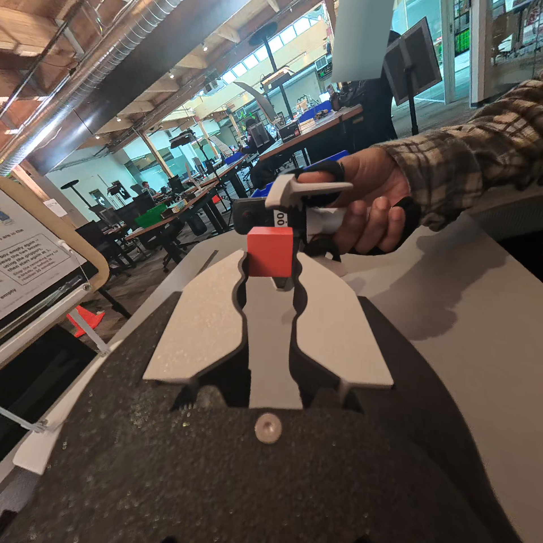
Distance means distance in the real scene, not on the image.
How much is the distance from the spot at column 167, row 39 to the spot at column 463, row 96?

Approximately 4.70 m.

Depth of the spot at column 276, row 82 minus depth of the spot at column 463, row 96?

Approximately -1.36 m.

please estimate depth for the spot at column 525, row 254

Approximately 0.37 m.

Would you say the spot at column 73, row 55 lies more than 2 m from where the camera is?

Yes.

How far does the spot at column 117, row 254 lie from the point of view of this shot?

Approximately 4.05 m.

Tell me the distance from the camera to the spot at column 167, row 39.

Approximately 3.38 m.

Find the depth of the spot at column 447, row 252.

Approximately 0.31 m.

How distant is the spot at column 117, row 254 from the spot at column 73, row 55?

Approximately 3.09 m.

